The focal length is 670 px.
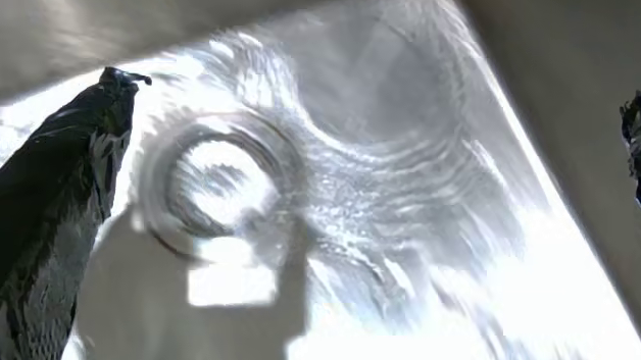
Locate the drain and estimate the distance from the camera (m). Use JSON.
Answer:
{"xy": [215, 184], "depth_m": 0.467}

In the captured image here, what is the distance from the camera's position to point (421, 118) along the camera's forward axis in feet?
1.667

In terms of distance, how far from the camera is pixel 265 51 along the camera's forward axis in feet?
1.626

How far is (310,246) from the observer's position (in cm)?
46.9

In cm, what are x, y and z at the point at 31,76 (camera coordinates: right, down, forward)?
(-19.0, -6.8, 42.8)

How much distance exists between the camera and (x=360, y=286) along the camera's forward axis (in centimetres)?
46.8

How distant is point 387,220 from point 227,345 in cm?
14.2

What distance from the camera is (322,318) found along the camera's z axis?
1.498ft

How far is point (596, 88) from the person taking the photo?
0.429 metres

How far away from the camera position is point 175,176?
0.462 metres

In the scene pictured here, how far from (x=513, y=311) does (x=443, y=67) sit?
19.2 cm

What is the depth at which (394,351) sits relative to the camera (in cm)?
45.9

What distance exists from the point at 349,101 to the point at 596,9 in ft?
0.594

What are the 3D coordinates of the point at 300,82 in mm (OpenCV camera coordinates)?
(-15, -74, 496)

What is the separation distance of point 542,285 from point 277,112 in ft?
0.758
